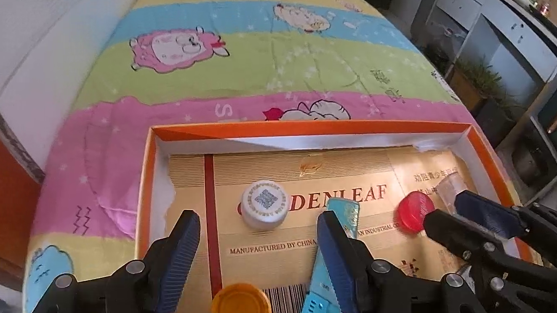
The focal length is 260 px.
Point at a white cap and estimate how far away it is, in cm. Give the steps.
Location: (266, 201)
Opposite edges: (265, 180), (265, 229)
Apparent span = 229 - 180 = 49 px
Real span: about 3.1 cm
Depth = focal length * real span / apparent span = 260 * 3.1 / 49 = 16.4 cm
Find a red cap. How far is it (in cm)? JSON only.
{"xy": [411, 210], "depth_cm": 16.2}
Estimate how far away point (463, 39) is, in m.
1.015
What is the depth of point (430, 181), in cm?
19.4
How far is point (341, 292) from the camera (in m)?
0.077
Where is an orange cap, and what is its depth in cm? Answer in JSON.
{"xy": [240, 309], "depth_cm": 11.6}
